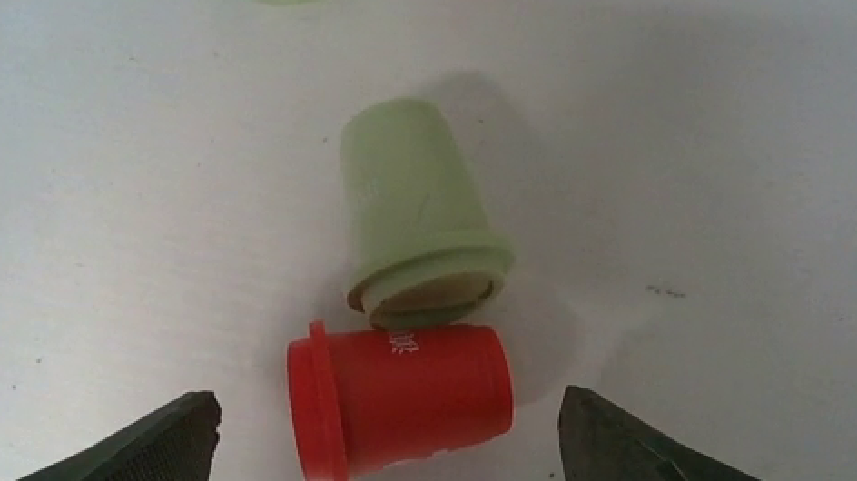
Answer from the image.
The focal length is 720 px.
Q1. Would the gripper's fingertips be past the pale green capsule at (420, 222) after a 0.04 m push forward?
A1. Yep.

Q2. Is the pale green capsule at (420, 222) located more than 0.02 m to one side of the gripper's pointing line?
A2. Yep.

Q3. Is the red capsule at (402, 403) down or up from the pale green capsule at (420, 222), going by the image?
A3. Down.

